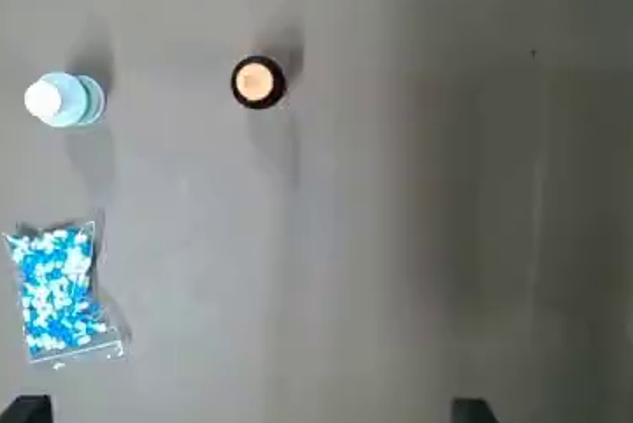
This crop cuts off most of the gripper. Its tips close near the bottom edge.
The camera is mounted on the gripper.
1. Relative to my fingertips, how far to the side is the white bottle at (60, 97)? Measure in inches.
7.3 in to the left
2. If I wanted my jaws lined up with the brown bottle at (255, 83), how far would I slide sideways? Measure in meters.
0.028 m to the left
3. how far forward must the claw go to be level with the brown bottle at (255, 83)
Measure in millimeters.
396 mm
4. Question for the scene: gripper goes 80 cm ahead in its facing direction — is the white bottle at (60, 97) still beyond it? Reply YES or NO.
NO
